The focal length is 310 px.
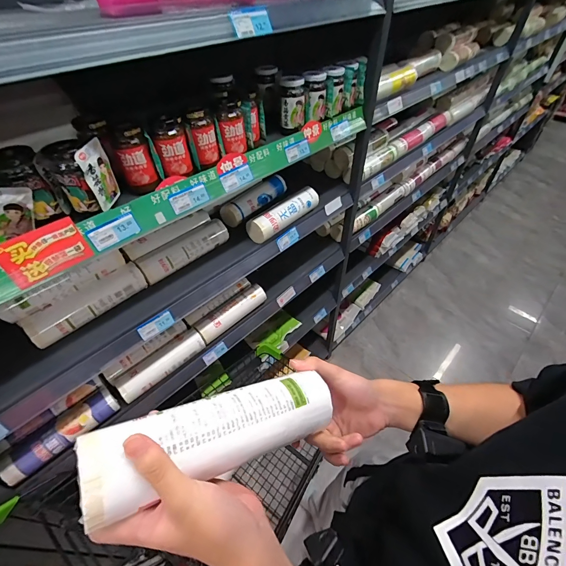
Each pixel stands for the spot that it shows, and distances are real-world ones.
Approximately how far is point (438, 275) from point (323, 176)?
5.053ft

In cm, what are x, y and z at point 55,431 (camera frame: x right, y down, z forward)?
(-51.5, 33.5, 69.6)

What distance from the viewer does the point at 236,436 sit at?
28.4 centimetres

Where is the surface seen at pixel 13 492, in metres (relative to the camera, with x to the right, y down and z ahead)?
(-0.571, 0.443, 0.650)

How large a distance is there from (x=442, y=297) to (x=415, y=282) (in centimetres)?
20.3

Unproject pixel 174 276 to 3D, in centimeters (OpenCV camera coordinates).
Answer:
(-27.4, -1.6, 77.4)

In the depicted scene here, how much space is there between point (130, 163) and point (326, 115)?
0.492 meters

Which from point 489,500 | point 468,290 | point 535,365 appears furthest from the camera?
point 468,290

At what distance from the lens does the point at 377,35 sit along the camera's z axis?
2.539 ft

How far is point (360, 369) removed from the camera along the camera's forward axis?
5.982 feet

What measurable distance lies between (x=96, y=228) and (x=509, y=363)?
7.193 feet

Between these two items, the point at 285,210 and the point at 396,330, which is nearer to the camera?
the point at 285,210

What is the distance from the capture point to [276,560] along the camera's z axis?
0.831 feet

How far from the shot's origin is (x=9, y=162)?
17.38 inches

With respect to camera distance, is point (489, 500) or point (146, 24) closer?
point (489, 500)

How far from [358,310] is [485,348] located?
77.9 centimetres

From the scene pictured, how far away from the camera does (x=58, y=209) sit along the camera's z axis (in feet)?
1.645

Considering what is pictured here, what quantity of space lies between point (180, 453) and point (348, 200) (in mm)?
967

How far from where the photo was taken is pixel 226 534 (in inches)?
9.12

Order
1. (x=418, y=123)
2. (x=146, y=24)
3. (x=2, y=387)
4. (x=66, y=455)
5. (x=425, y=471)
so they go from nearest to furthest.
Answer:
(x=425, y=471) < (x=146, y=24) < (x=2, y=387) < (x=66, y=455) < (x=418, y=123)

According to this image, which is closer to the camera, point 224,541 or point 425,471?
point 224,541

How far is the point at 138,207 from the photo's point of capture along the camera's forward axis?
535 mm

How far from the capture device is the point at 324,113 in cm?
76.4
